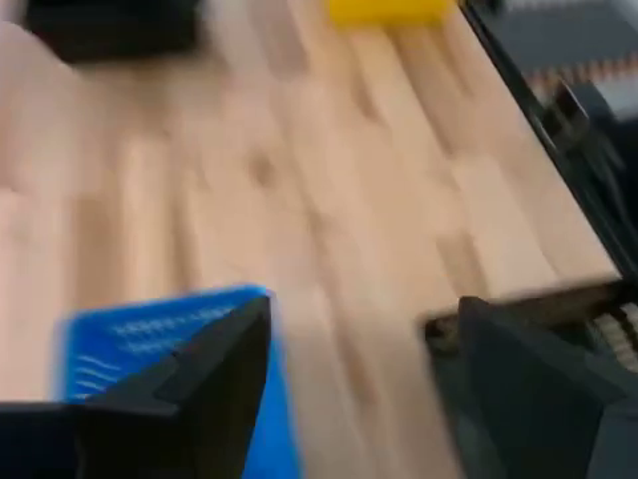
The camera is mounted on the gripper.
Question: how far to the blue basket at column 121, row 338 from gripper tips in each direction
Answer: Reaching the blue basket means the fingers travel 0.123 m left, 0.071 m down and 0.101 m forward.

